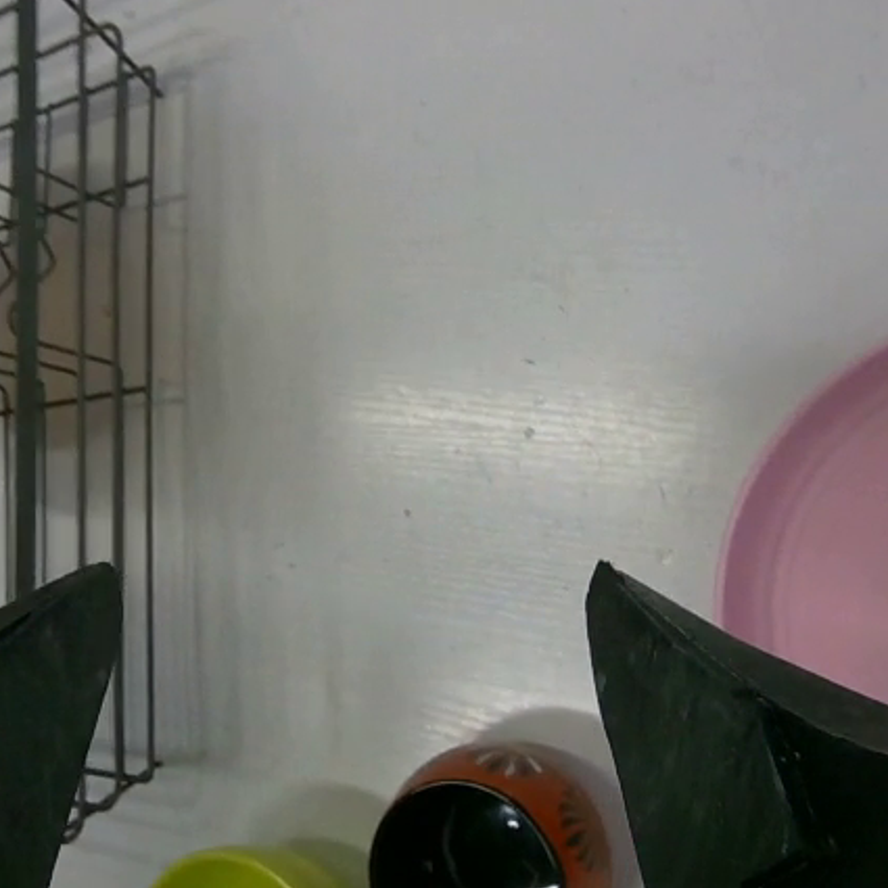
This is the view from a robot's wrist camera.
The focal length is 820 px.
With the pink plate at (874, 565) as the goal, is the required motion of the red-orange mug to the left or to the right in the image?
right
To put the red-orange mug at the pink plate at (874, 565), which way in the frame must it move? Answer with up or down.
up
